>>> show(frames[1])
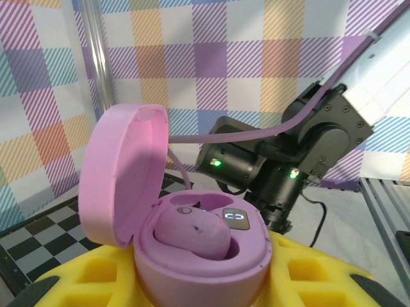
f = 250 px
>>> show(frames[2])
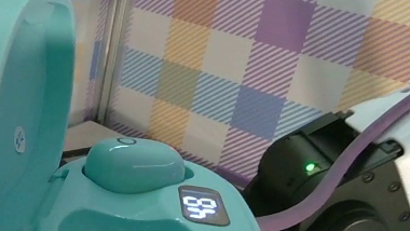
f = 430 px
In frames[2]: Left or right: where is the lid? left
